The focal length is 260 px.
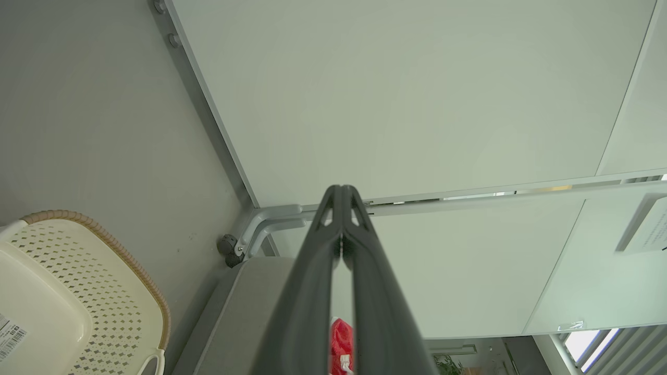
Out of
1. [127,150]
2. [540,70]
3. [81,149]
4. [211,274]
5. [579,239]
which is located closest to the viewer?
[81,149]

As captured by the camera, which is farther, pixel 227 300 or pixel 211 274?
pixel 211 274

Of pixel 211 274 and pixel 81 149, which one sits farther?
pixel 211 274

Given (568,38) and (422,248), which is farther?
(422,248)

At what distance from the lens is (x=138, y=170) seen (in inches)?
22.31

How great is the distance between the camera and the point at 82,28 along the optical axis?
465 mm

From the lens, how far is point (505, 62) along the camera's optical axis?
0.62 metres

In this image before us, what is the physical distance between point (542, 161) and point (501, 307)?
2.709 ft

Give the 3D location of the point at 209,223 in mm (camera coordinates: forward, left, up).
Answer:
(785, 383, -136)

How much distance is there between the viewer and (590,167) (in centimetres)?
76.7

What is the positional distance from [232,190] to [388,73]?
0.66 meters

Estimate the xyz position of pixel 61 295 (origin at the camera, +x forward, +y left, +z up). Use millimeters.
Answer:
(383, 440, -186)

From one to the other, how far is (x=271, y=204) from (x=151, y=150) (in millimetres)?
437

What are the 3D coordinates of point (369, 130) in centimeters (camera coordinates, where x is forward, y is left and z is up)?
(75.8, -10.7, 14.7)

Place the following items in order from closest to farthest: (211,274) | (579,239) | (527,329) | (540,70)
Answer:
(540,70) → (211,274) → (579,239) → (527,329)

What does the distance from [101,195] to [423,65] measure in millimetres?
772

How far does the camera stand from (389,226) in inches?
38.11

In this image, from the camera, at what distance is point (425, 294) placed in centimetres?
118.8

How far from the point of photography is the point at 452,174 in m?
0.82

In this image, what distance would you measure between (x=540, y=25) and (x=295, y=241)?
1.01 m

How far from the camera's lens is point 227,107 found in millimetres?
750

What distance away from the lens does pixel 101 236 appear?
337 mm

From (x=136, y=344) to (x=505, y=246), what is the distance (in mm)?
1154
